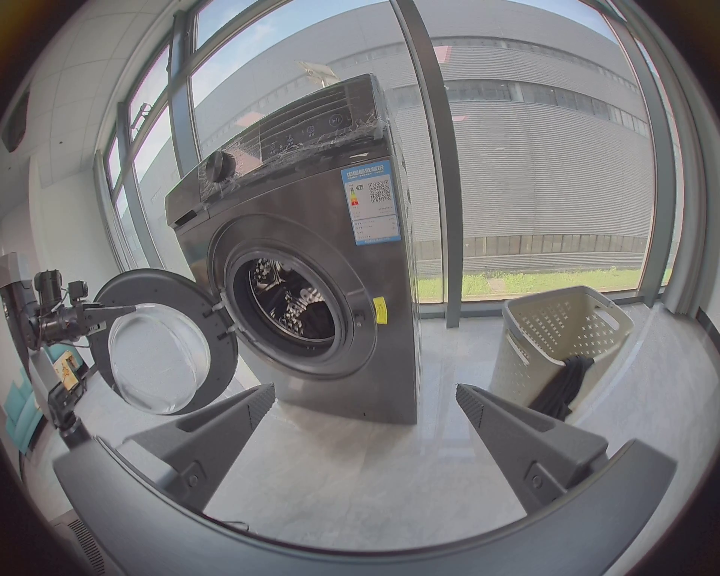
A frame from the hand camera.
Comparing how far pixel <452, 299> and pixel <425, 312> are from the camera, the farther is pixel <425, 312>.
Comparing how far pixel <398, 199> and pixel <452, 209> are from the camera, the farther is pixel <452, 209>.
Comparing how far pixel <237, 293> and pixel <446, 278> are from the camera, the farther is pixel <446, 278>.
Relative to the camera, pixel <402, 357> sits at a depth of 15.2 inches.
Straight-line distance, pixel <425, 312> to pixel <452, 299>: 7.8 inches.
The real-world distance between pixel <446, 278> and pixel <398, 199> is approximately 26.6 inches.
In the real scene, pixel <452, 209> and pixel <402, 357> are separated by 23.0 inches, point to point.
